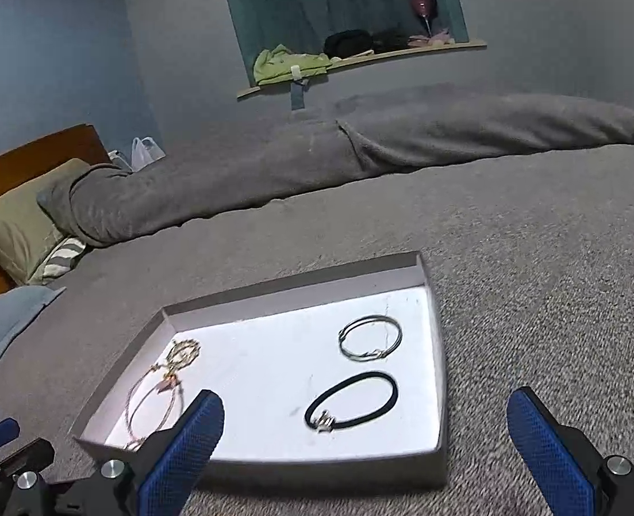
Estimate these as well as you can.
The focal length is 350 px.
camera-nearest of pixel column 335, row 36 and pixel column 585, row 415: Pixel column 585, row 415
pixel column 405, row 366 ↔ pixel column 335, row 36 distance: 2.42 m
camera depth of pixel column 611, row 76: 1.28 m
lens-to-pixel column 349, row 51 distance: 2.01 m
